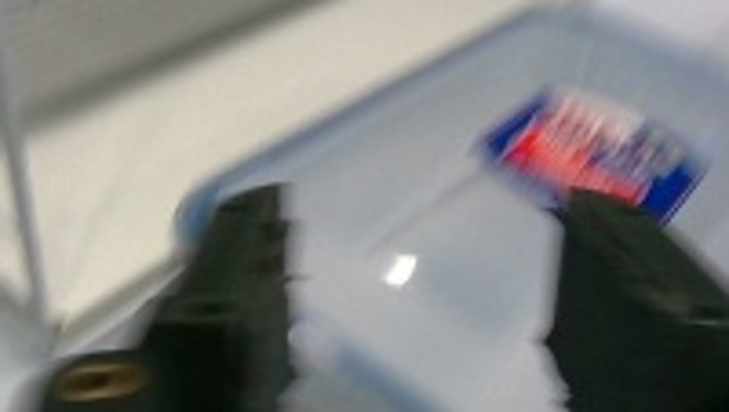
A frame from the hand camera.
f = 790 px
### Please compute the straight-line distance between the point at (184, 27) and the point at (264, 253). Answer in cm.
About 28.3 centimeters.

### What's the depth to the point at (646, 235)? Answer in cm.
About 9.3 centimeters.

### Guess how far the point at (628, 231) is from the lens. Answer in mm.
About 94 millimeters.

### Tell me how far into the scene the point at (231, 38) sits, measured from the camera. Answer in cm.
About 34.7 centimeters.

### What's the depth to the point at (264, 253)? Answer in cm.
About 8.8 centimeters.

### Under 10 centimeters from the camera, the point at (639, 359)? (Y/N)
Y.

